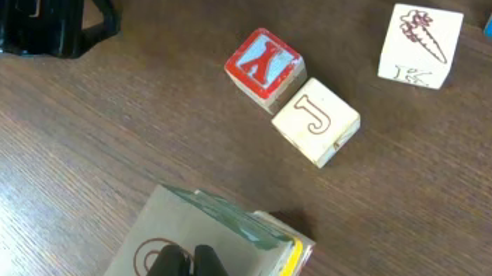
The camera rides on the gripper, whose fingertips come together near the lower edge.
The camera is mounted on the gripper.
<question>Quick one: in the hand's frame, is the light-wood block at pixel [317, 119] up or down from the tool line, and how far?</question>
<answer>It's 2.7 centimetres down.</answer>
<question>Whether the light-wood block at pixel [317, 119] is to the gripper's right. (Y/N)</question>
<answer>Y</answer>
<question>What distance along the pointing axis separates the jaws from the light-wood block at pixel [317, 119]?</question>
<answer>It's 12.4 centimetres.</answer>
